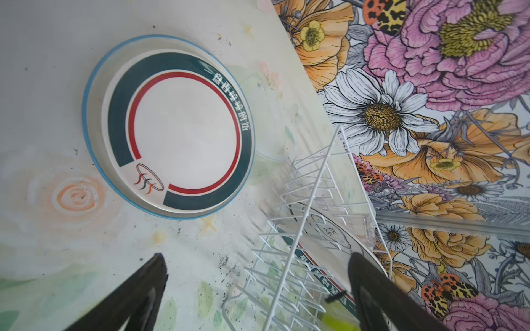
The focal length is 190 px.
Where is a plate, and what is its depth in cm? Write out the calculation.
Pixel: (168, 125)
Edges: (93, 159), (243, 95)
Size in the image = √((243 - 93)² + (159 - 95)²) = 163 px
Physical size ≈ 19.6 cm
Depth = focal length · physical size / size in the image = 190 · 19.6 / 163 = 22.8 cm
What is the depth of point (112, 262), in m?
0.18
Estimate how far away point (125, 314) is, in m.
0.07
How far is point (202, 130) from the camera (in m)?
0.26
